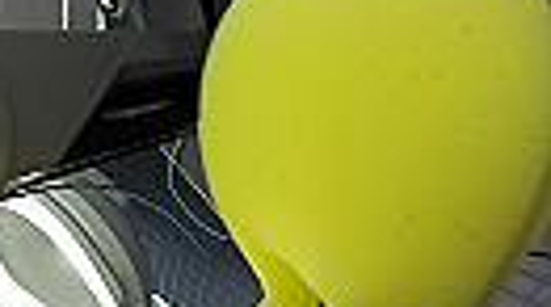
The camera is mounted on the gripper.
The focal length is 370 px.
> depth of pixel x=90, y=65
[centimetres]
22.5
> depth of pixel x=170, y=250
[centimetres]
114.2
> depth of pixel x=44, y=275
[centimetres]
88.0
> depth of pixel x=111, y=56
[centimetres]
23.7
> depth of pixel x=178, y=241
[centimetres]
111.1
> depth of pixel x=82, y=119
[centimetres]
21.9
